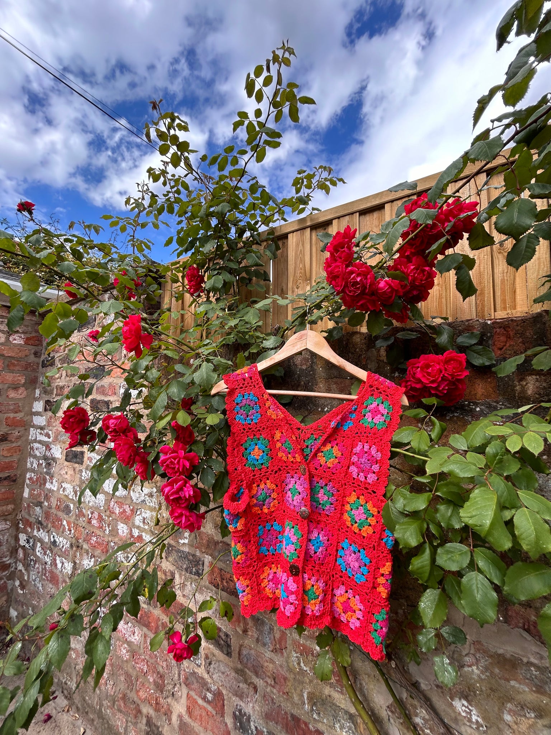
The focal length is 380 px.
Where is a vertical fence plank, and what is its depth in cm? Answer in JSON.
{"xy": [280, 281], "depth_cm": 126.1}
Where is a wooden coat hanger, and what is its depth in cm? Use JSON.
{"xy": [317, 350], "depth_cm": 84.0}
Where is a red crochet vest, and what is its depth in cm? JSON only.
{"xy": [312, 508], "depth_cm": 82.0}
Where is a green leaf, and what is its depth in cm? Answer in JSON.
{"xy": [486, 517], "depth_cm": 53.6}
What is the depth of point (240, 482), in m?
0.862
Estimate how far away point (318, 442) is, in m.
0.820
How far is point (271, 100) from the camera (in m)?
1.091
